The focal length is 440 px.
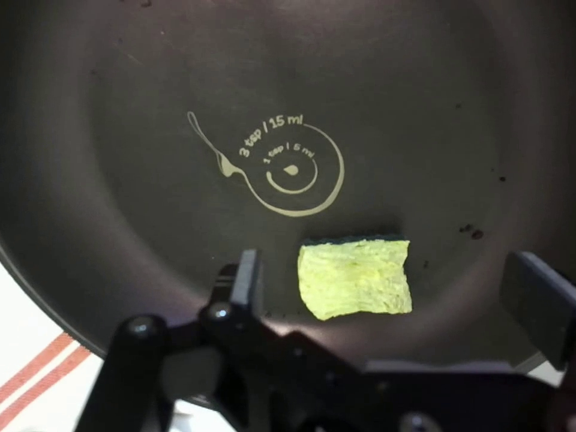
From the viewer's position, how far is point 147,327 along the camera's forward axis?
0.106 metres

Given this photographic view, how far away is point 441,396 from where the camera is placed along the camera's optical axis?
0.089 meters

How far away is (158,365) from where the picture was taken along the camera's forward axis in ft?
0.313

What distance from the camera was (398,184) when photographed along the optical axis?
0.241 meters

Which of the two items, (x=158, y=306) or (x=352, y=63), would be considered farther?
(x=158, y=306)

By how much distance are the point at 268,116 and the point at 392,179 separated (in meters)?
0.075

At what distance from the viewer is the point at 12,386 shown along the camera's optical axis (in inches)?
12.52

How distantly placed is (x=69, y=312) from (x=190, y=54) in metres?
0.162

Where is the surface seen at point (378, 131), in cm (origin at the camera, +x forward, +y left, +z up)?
(22.7, -4.7, 4.4)

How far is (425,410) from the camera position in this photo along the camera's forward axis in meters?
0.079

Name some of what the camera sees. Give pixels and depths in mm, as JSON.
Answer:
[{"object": "black frying pan", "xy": [422, 138], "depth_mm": 226}]

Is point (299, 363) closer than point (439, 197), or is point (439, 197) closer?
point (299, 363)

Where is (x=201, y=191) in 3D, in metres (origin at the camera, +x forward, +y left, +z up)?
(0.262, 0.051, 0.015)

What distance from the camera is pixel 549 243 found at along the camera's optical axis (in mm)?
222

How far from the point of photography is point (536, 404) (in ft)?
0.283

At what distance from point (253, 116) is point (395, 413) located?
7.28 inches

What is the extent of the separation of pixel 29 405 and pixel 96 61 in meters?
0.248

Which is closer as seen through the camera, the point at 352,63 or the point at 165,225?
the point at 352,63
